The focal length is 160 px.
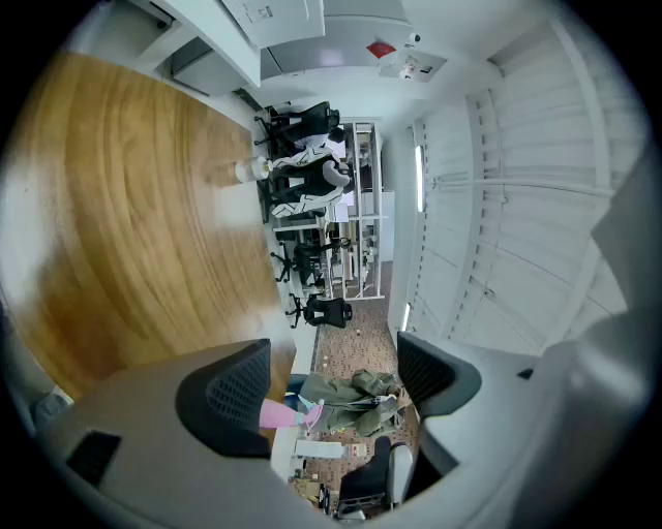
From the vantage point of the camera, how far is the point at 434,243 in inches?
104.87

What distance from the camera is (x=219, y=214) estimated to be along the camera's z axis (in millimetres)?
295

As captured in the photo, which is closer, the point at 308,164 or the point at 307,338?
the point at 308,164

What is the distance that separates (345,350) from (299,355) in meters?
1.734

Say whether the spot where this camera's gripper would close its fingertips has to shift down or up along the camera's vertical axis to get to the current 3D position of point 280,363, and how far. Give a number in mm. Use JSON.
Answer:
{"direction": "down", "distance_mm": 349}

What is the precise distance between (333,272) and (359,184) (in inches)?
67.57

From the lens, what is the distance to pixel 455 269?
6.969 ft

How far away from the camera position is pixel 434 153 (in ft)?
7.103

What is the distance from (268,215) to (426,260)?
10.167ft

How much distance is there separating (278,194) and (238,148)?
3.899 ft

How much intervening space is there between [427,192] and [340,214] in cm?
187.5

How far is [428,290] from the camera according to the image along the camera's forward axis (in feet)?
9.732

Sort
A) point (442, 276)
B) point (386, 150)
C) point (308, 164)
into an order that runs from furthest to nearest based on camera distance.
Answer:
point (386, 150) > point (442, 276) > point (308, 164)

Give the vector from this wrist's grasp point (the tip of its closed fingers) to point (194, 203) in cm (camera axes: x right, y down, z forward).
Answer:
(-26.5, -16.4, 11.6)

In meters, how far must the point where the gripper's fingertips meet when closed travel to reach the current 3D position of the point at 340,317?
2.386

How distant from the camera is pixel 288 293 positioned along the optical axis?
2511 millimetres

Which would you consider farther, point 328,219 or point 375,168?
point 375,168

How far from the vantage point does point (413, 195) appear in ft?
10.113

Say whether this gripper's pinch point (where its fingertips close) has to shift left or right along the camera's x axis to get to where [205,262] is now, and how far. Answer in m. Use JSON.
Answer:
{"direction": "left", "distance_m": 0.256}

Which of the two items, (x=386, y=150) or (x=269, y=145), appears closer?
(x=269, y=145)

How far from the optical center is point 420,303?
3.325 meters

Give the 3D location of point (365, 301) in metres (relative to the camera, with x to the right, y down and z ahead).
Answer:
(1.204, 1.426, 5.488)

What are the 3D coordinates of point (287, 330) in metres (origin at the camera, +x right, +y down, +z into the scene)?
(-0.201, 0.303, 0.644)

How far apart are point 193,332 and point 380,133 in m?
4.242

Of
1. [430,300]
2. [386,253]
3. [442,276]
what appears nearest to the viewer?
[442,276]

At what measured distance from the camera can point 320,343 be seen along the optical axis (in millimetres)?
4205

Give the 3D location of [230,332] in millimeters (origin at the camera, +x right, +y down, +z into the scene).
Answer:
(-235, 162, 303)
